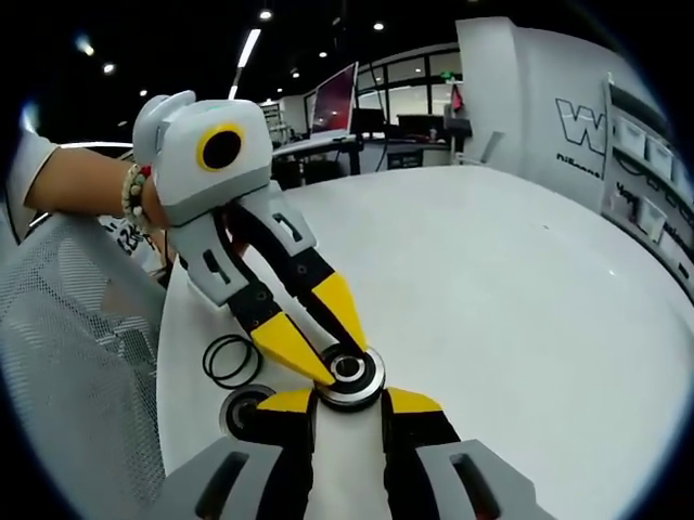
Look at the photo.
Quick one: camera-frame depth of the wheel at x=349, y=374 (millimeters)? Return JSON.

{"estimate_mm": 121}

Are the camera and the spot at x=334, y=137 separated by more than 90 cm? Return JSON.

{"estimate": false}

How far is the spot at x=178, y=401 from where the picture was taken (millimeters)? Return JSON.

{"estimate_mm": 118}

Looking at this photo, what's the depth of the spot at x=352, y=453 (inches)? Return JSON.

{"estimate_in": 3.8}

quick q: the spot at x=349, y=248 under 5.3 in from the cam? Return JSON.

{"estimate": false}

